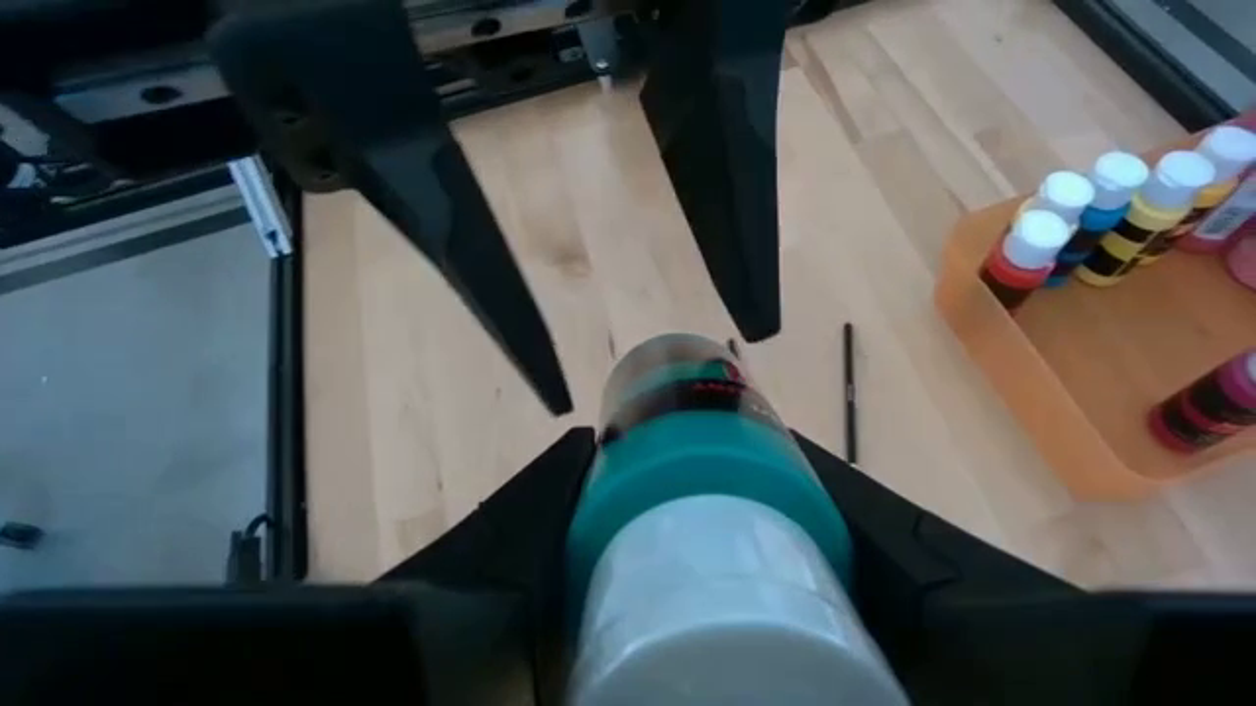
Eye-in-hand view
Swinging the camera to the right, is the white cap at (1041, 234) lost from view earlier or later than the middle of the current shot? Answer: later
Pulling the blue paint bottle at (1119, 175) to centre it in the picture: is the trailing edge its left or right side? Answer: right
Would lifting the white cap at (1041, 234) straight up in the picture leave it on the right side of the image? Answer: yes
